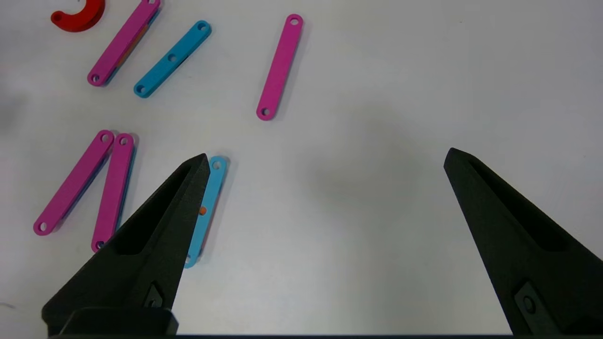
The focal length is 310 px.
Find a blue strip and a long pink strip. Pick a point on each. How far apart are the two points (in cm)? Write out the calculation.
Blue strip: pixel (199, 32), depth ≈ 35.5 cm
Long pink strip: pixel (111, 199), depth ≈ 32.5 cm
Gap across the image ≈ 20.9 cm
Depth gap = 35.5 − 32.5 = 3.0 cm
Total distance = √(gap across the image² + depth gap²) = √(20.9² + 3.0²) = 21.1 cm
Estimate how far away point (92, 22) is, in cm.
36.9
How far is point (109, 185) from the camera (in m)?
0.33
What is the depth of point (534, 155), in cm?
32.8
